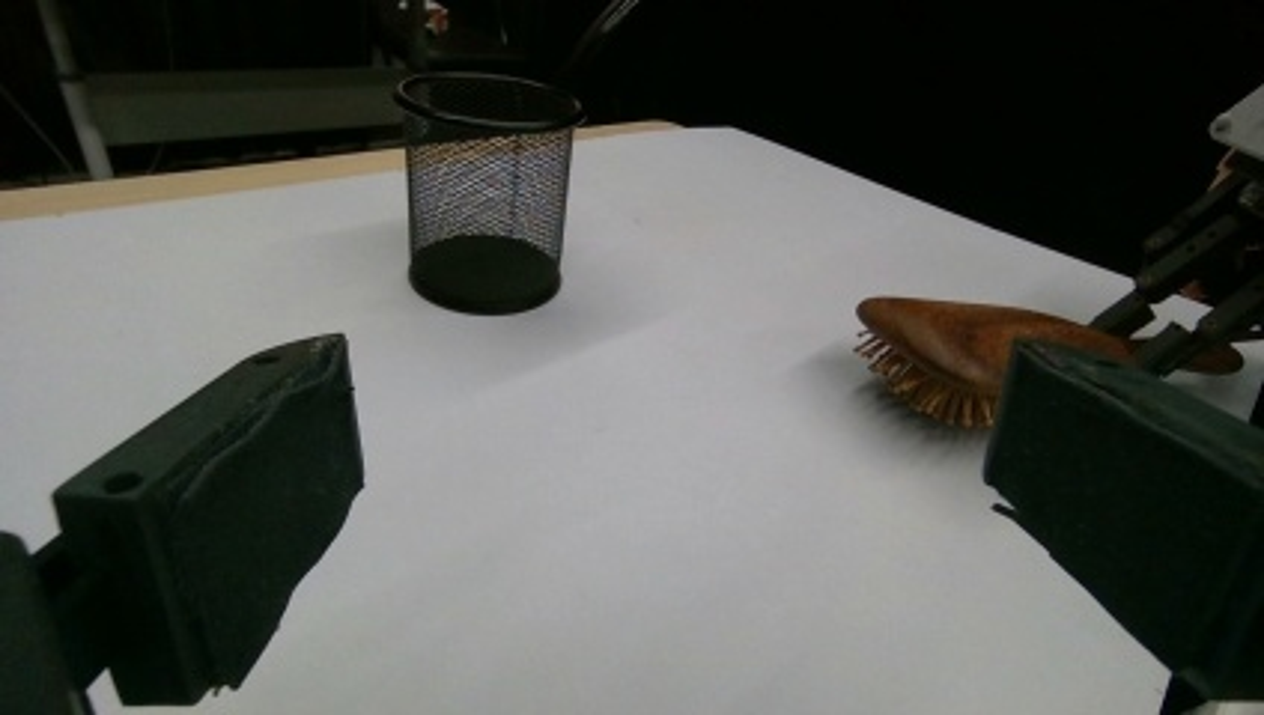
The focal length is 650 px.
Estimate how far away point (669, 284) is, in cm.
39.1
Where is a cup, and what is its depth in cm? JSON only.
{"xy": [490, 123], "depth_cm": 27.3}
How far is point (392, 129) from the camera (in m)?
1.955
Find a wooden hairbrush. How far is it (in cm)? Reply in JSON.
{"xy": [931, 350], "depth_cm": 28.9}
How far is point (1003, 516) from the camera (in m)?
0.264
